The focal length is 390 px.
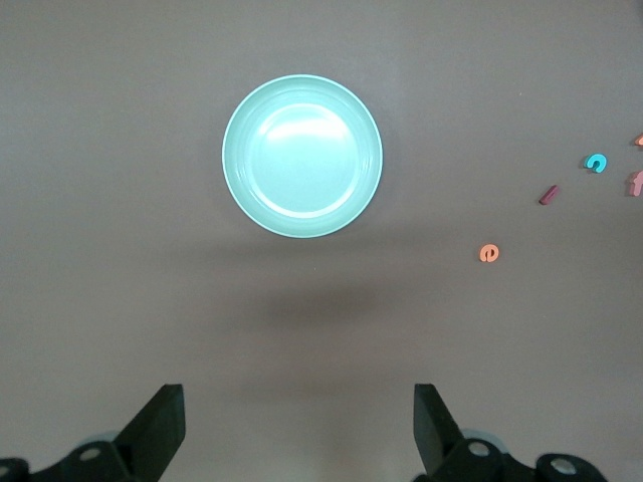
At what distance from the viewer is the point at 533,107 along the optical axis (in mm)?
494

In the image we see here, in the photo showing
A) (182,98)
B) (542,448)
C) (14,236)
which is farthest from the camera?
(542,448)

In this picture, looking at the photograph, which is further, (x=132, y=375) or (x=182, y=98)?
(x=132, y=375)

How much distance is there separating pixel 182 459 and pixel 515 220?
605mm

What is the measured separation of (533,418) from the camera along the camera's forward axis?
1.935ft

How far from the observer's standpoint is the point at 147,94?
1.584 ft

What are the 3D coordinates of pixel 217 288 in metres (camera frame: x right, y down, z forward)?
(-0.148, 0.060, 0.538)

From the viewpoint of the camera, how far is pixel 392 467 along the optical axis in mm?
604

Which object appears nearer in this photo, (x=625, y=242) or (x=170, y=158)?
(x=170, y=158)

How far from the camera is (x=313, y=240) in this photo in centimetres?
52.6

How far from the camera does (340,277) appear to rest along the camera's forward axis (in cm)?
53.8

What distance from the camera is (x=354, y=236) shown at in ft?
1.726

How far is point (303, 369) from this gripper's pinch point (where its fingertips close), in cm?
41.9

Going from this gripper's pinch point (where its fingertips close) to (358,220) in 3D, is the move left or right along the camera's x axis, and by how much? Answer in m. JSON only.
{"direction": "right", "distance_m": 0.055}

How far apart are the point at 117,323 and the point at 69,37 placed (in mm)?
371

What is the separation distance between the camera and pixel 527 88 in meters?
0.489

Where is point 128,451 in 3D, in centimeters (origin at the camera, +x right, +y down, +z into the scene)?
(-5.7, 6.0, 11.2)

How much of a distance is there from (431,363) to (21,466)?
1.760 feet

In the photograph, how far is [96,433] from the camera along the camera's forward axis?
583 millimetres

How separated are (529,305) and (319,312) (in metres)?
0.299

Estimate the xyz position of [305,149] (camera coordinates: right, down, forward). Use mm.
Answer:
(-24, -123, 496)

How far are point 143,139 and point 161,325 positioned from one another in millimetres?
255

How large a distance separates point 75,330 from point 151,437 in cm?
52.3

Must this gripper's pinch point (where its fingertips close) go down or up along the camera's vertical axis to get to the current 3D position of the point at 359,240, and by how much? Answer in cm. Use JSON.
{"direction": "up", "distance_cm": 6.9}

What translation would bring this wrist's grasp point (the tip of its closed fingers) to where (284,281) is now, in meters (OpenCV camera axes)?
(-0.044, -0.012, 0.373)

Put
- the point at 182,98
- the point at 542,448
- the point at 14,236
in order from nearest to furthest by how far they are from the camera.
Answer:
the point at 182,98
the point at 14,236
the point at 542,448
